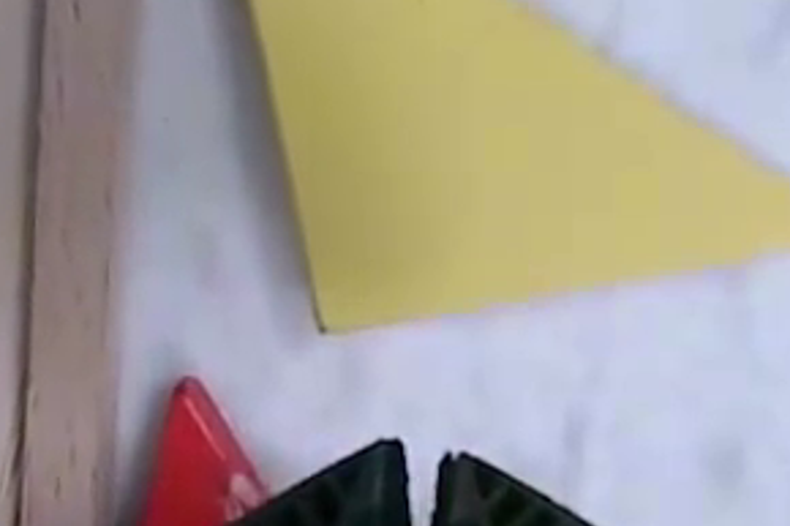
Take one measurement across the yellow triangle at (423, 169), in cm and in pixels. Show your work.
Actual size ≈ 4.9 cm
Opposite edges: (318, 325), (534, 7)
Size in pixels = √((534 - 318)² + (325 - 7)²) = 384 px
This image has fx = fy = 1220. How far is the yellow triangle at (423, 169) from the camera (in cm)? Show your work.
Distance = focal length × actual size / size in pixels = 1220 × 4.9 / 384 = 15.6 cm
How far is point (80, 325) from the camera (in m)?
0.161
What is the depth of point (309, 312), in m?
0.168
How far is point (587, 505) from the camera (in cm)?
17.2
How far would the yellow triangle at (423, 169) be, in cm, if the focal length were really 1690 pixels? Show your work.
Distance = focal length × actual size / size in pixels = 1690 × 4.9 / 384 = 21.6 cm
